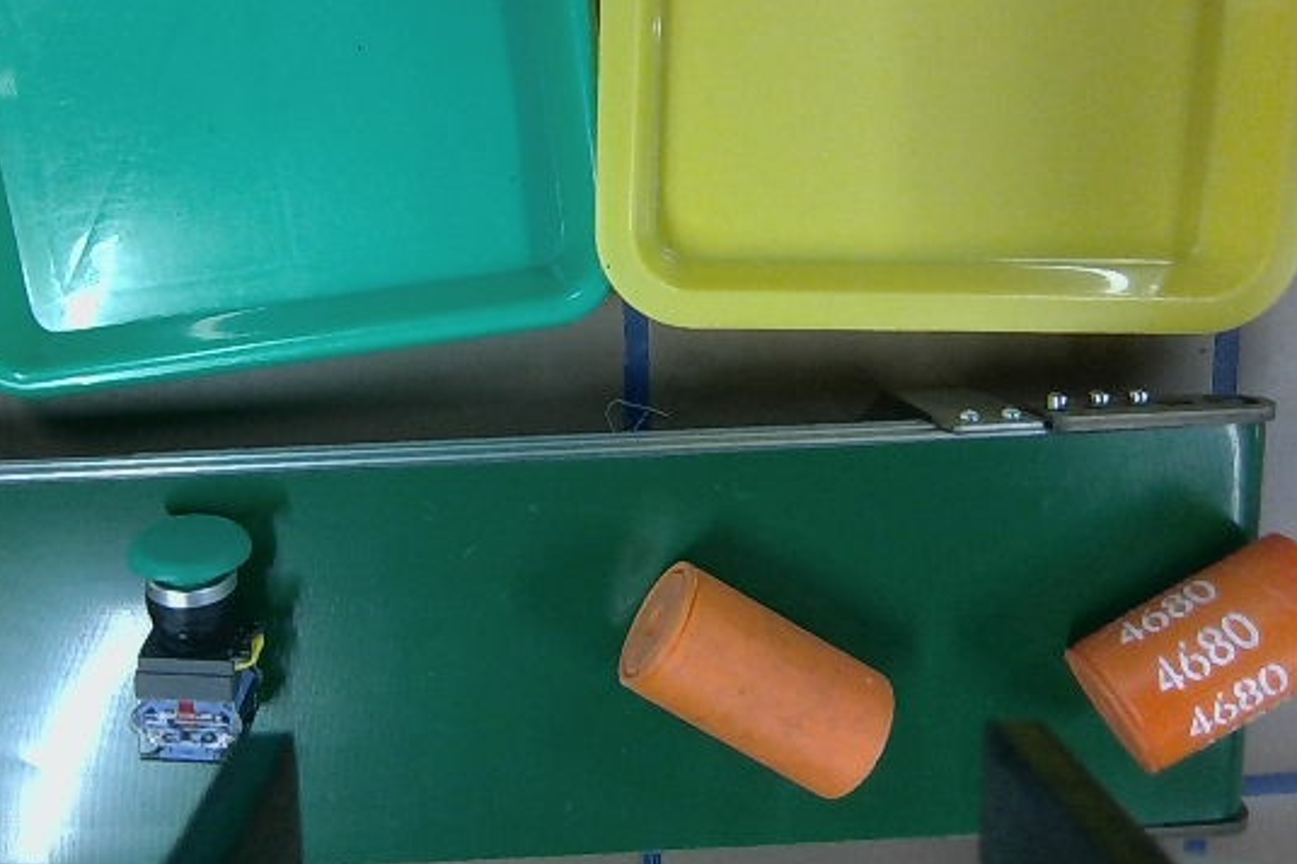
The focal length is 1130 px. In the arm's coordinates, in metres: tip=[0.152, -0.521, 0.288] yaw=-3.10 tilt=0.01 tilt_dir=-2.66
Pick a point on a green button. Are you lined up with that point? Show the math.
Green button: pixel (187, 550)
Going straight down, the gripper lands at: (578, 447)
Error right in the image ≈ -0.130 m
Error up in the image ≈ -0.029 m
Image right, in the arm's axes = (cos(yaw), sin(yaw)) = (cos(-3.10), sin(-3.10)) = (-0.999, -0.042)
Image up, in the arm's axes = (-sin(yaw), cos(yaw)) = (0.042, -0.999)
Move = error right * image right + error up * image up = -0.130 * (-0.999, -0.042) + (-0.029) * (0.042, -0.999) = (0.129, 0.034) m
Goal = tip + move = (0.152, -0.521) + (0.129, 0.034) = (0.281, -0.487) m
Distance to move = sqrt(0.129^2 + 0.034^2) = 0.133 m
Lined up (within 0.02 m)? 0.133 >= 0.02, so no
